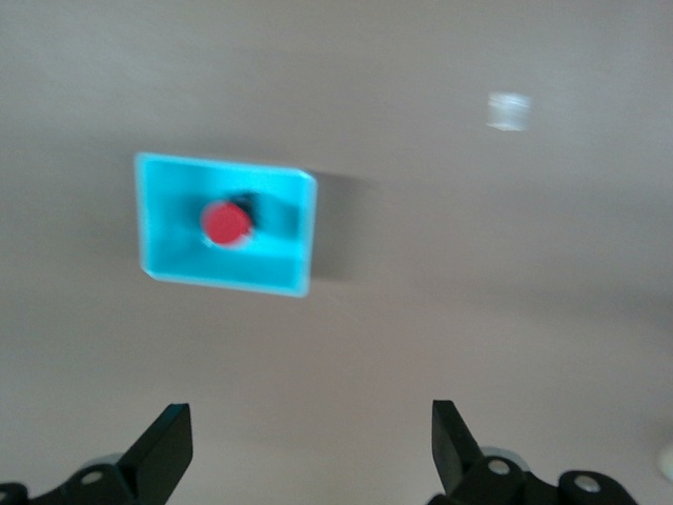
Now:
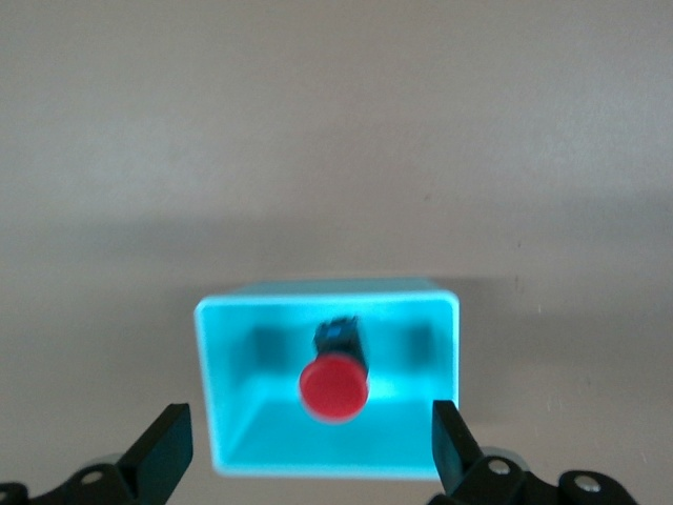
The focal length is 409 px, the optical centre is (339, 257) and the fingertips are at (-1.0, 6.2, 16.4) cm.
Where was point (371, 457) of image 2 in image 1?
[247, 277]
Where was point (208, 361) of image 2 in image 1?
[147, 201]
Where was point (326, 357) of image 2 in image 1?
[224, 203]
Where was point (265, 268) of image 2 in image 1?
[196, 148]
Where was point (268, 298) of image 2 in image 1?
[190, 161]
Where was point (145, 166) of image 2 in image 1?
[108, 52]
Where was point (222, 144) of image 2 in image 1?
[169, 45]
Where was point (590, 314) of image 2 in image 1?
[417, 212]
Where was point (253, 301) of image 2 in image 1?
[183, 161]
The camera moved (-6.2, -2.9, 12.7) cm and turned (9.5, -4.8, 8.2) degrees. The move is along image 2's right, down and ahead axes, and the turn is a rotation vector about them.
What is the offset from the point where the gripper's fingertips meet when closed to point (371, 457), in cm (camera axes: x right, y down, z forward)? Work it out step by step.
Same point in image 1: (247, 277)
Lens distortion: small
With the camera's turn undone = (247, 277) rotated by (-9.5, 4.8, -8.2) degrees = (289, 356)
Parallax in y = 356 - 457 = -101 px
Pixels from centre = 356 - 257 = 99 px
Depth = (focal length · move down - pixels from centre · move ahead) / parallax = (409 · (-2.9) - 99 · 12.7) / (-101) = (-1186.1 - 1257.3) / (-101) = -2443.4 / (-101) = 24.2 cm
Right of the camera = (x - centre x) · depth / focal length = (371 - 339) · 24.2 / 409 = 1.9 cm
Down from the camera = (y - centre y) · depth / focal length = (457 - 257) · 24.2 / 409 = 11.8 cm
Offset = (right, down, depth) - fingertips = (1.9, 11.8, 24.2) - (-1.0, 6.2, 16.4) = (2.9, 5.6, 7.8) cm
Between the fingers? no
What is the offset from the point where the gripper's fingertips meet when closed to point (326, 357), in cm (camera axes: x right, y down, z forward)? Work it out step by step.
Same point in image 1: (224, 203)
Lens distortion: small
With the camera's turn undone = (224, 203) rotated by (-9.5, 4.8, -8.2) degrees = (259, 285)
Parallax in y = 285 - 357 = -72 px
Pixels from centre = 285 - 257 = 28 px
Depth = (focal length · move down - pixels from centre · move ahead) / parallax = (409 · (-2.9) - 28 · 12.7) / (-72) = (-1186.1 - 355.6) / (-72) = -1541.7 / (-72) = 21.4 cm
Right of the camera = (x - centre x) · depth / focal length = (326 - 339) · 21.4 / 409 = -0.7 cm
Down from the camera = (y - centre y) · depth / focal length = (357 - 257) · 21.4 / 409 = 5.2 cm
Offset = (right, down, depth) - fingertips = (-0.7, 5.2, 21.4) - (-1.0, 6.2, 16.4) = (0.3, -1.0, 5.0) cm
Between the fingers? no
